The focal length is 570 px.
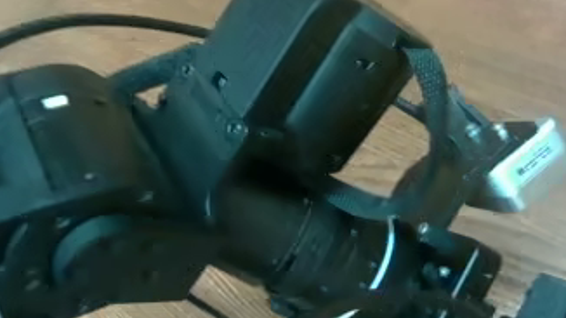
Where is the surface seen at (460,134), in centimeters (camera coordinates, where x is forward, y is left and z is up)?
(26.2, -7.9, 1.1)

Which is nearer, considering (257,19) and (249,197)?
(257,19)

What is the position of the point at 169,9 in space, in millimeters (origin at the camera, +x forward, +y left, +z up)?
(752, 153, 198)

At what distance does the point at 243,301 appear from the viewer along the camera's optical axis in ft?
1.619

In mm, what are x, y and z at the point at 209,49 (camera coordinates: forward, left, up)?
(200, 26, 39)

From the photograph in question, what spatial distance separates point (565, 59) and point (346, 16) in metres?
0.412

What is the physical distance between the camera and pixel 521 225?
45.5cm

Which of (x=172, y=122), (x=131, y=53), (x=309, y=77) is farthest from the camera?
(x=131, y=53)

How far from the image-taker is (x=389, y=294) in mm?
230

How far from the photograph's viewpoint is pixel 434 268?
0.770ft

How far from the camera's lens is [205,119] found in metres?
0.197

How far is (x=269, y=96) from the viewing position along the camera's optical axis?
184 millimetres

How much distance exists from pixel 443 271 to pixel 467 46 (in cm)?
38.1

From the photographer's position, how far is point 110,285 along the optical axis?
17.0cm

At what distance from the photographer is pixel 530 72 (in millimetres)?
525

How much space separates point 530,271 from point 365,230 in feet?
0.856

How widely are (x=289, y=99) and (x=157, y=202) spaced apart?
0.055m

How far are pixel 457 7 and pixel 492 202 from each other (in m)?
0.387

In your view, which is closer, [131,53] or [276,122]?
[276,122]

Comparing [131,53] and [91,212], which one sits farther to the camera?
[131,53]

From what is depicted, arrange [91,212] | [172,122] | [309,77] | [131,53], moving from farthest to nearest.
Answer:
1. [131,53]
2. [172,122]
3. [309,77]
4. [91,212]

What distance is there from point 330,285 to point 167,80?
105 mm

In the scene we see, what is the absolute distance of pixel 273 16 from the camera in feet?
0.600
